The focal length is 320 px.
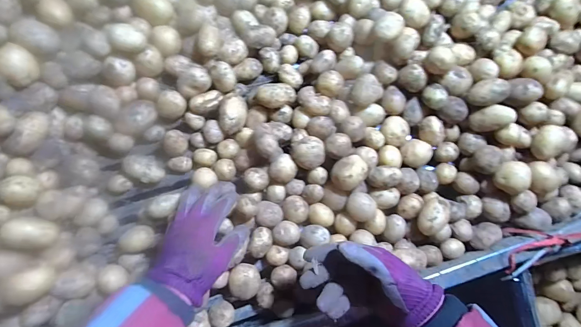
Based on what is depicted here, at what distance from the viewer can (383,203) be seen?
503mm

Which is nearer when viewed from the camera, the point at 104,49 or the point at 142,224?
the point at 104,49

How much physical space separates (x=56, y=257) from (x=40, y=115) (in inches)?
8.09

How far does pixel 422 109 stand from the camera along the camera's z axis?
528mm

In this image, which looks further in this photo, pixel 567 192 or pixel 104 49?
pixel 567 192

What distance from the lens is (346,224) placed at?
0.511 metres

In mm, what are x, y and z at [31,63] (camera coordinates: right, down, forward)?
(-365, -141, 455)

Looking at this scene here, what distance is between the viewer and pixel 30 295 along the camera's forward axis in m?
0.409

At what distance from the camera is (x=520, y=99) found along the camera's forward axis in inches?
19.30

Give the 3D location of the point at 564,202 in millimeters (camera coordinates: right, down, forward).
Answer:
(429, 61, 505)

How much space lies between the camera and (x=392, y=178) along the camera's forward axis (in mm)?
489

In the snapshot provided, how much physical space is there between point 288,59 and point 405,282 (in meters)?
0.386

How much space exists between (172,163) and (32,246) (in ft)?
0.696

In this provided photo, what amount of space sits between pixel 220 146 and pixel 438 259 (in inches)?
15.27

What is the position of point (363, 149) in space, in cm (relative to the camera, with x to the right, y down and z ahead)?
(11.8, -2.2, 52.0)

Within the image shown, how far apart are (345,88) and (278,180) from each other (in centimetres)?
18.2

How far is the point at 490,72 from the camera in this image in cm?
48.7

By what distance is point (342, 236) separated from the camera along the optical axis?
1.685ft

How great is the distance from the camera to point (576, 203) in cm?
50.6

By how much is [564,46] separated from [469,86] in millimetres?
195

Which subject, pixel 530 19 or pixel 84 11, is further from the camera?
pixel 530 19
